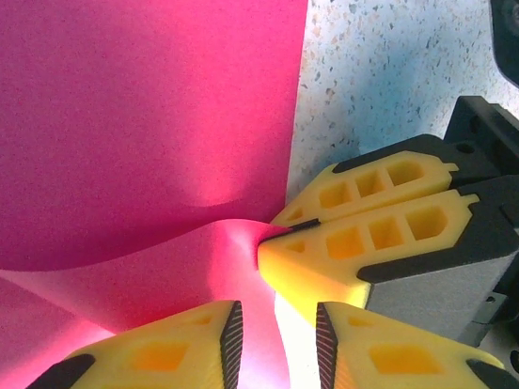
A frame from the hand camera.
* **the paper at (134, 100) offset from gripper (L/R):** 3.6 centimeters left.
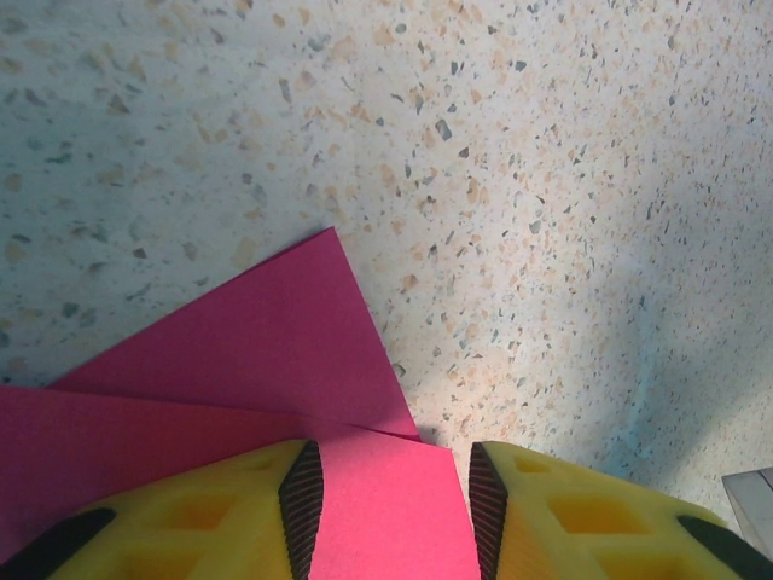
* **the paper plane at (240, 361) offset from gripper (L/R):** 2.6 centimeters left.
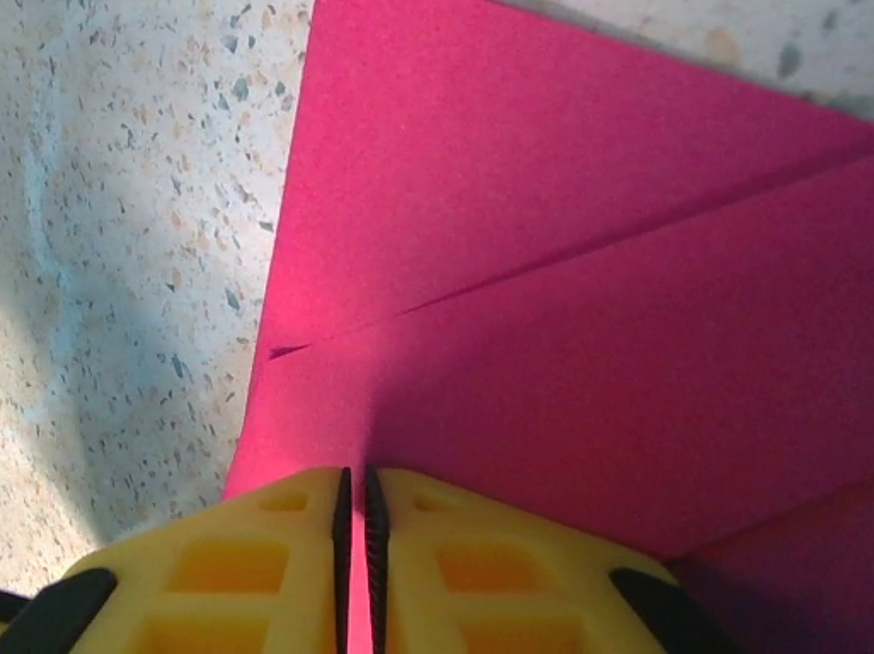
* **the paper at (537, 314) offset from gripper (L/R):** 1.8 centimeters right.
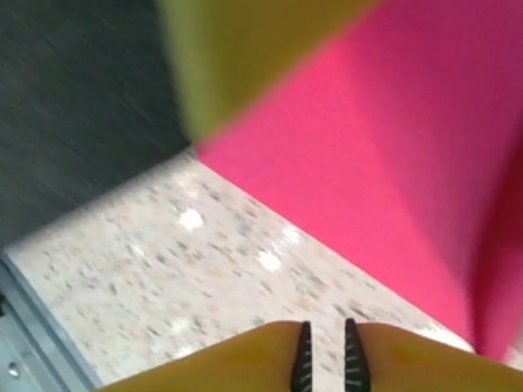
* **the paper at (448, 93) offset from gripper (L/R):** 2.0 centimeters right.
